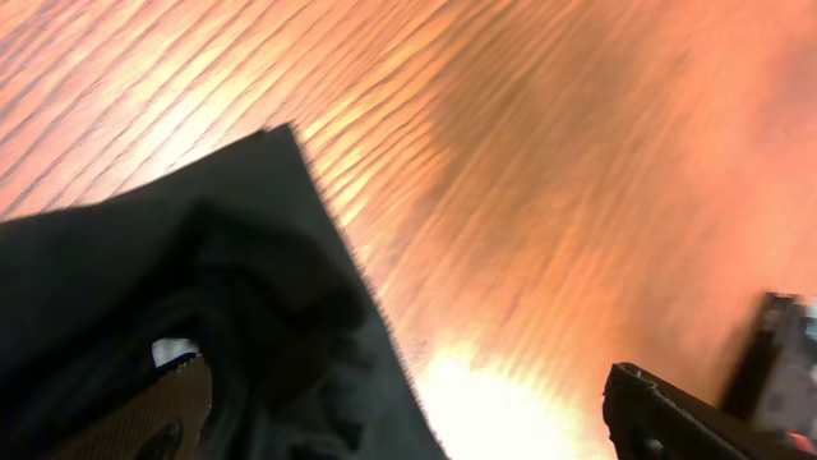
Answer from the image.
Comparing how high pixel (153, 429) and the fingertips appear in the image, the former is lower.
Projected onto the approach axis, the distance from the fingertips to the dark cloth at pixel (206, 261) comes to 10.2 cm.
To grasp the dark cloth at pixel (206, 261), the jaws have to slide left.
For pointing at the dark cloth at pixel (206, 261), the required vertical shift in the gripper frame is down.
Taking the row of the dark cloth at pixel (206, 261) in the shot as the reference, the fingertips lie below it.
